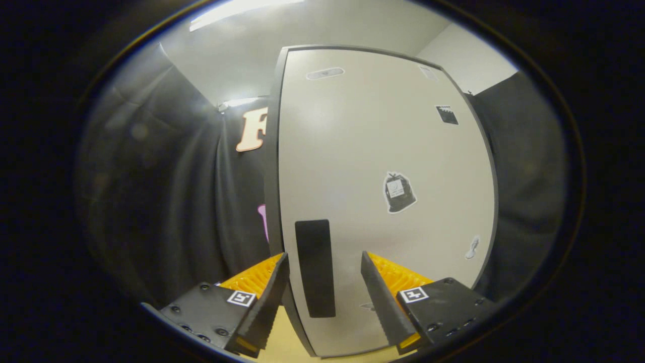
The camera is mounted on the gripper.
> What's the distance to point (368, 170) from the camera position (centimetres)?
approximately 17.5 centimetres
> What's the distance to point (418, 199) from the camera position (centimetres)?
approximately 17.1 centimetres
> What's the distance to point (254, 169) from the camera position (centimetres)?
approximately 76.7 centimetres
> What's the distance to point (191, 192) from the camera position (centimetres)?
approximately 60.5 centimetres
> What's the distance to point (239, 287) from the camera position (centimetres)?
approximately 7.2 centimetres
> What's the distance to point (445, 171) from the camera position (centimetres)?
approximately 17.6 centimetres
